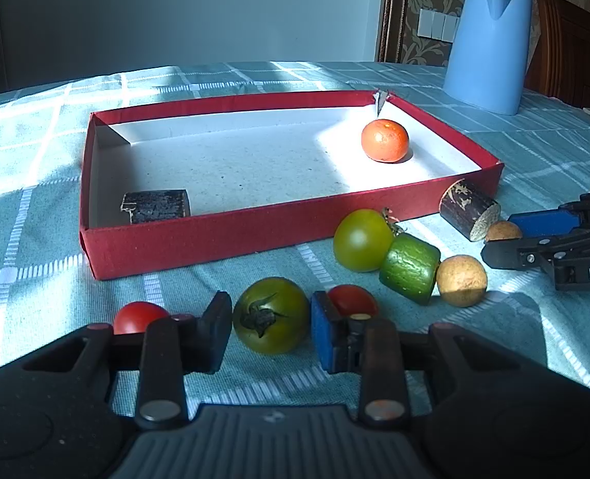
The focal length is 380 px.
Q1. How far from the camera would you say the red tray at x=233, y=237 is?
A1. ~8 inches.

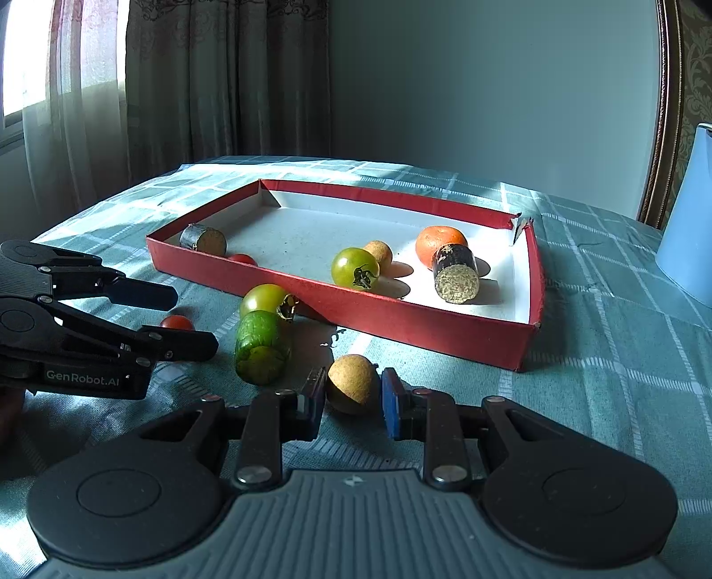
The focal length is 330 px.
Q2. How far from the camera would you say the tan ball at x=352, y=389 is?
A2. ~5 inches.

